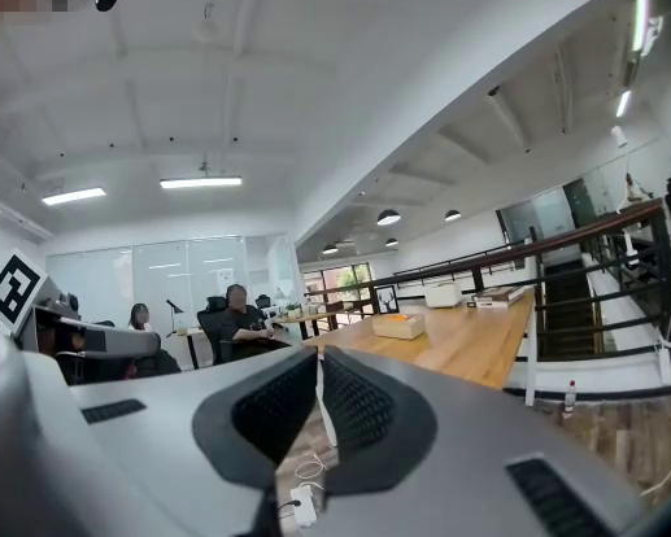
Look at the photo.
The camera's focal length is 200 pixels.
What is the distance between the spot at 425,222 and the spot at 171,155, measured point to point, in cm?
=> 733.4 centimetres
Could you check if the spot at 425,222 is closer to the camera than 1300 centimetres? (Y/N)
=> Y
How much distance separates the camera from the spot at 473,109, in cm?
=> 277.8 centimetres
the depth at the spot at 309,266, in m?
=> 6.550 metres
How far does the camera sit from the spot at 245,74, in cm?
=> 167.8 centimetres
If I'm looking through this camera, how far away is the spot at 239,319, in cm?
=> 177.2 centimetres
